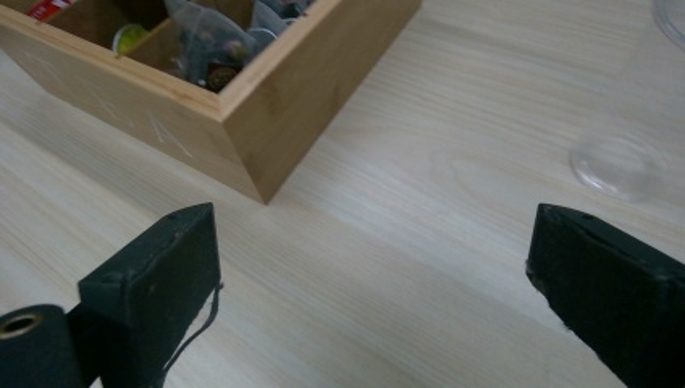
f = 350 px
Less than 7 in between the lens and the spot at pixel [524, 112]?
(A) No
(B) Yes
(A)
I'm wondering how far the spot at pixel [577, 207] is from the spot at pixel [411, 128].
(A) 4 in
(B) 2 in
(A)
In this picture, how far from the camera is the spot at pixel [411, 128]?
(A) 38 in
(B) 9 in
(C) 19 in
(B)
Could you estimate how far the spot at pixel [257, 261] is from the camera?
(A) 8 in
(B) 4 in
(A)
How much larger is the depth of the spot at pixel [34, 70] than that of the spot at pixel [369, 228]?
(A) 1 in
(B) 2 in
(B)
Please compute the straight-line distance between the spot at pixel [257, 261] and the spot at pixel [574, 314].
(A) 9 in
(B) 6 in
(B)
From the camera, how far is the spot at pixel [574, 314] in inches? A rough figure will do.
3 in
